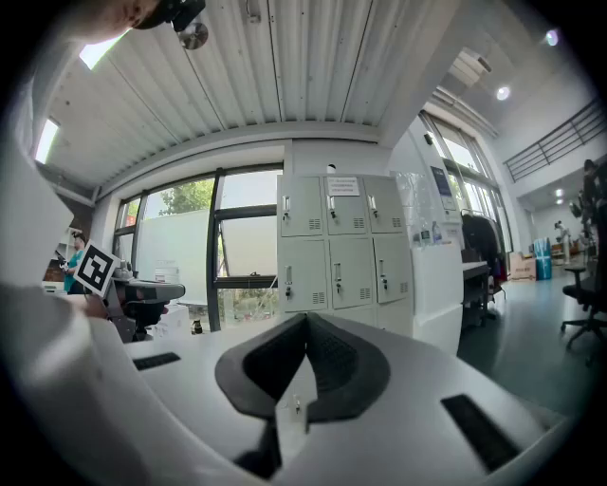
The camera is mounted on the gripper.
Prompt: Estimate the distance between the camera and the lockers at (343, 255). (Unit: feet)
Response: 2.8

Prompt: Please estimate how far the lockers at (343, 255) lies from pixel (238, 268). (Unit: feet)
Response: 4.3

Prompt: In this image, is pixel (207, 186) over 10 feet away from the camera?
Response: No.

